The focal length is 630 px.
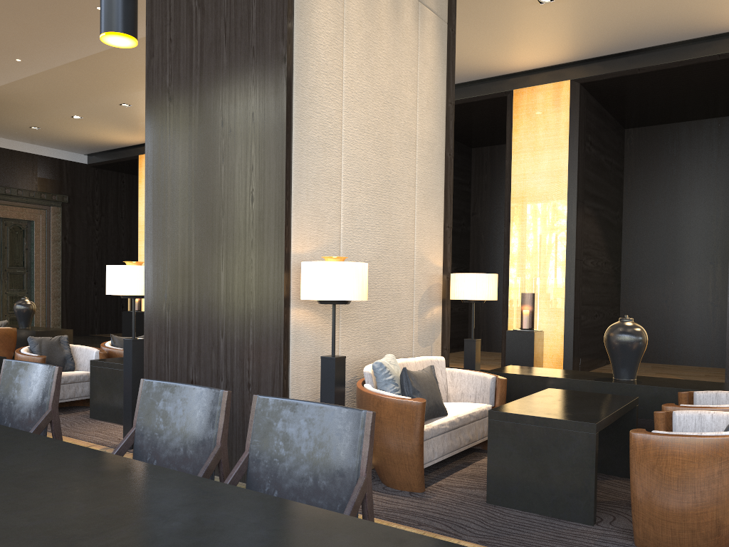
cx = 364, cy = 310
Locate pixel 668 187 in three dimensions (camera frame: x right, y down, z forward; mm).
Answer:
(5207, -2111, 10807)

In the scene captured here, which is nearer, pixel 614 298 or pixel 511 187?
pixel 511 187

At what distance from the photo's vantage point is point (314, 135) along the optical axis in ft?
12.5

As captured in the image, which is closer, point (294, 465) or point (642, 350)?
point (294, 465)

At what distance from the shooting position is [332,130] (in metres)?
3.96

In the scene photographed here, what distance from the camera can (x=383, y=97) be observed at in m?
4.42

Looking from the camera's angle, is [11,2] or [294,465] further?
[11,2]

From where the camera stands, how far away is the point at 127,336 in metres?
13.6

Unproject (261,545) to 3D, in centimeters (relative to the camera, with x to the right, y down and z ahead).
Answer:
(-18, 42, 113)

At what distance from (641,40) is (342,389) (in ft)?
22.6

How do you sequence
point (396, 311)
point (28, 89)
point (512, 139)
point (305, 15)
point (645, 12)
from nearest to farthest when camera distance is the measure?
point (305, 15) → point (396, 311) → point (645, 12) → point (512, 139) → point (28, 89)

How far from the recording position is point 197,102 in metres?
3.97

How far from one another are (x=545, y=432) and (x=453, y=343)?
30.1ft

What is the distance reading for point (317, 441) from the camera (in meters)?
1.89

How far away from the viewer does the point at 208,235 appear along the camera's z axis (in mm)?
3929

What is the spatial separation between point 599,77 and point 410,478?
714cm

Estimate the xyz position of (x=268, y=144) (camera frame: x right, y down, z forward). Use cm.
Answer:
(-56, -96, 364)

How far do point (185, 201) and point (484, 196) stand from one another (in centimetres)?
950

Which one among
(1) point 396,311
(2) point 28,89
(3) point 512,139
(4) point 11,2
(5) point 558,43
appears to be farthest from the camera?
(2) point 28,89

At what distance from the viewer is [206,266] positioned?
3.95m

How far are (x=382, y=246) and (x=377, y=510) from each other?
1.89 m

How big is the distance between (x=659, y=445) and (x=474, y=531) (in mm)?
948

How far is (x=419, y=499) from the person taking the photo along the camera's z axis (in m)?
3.52
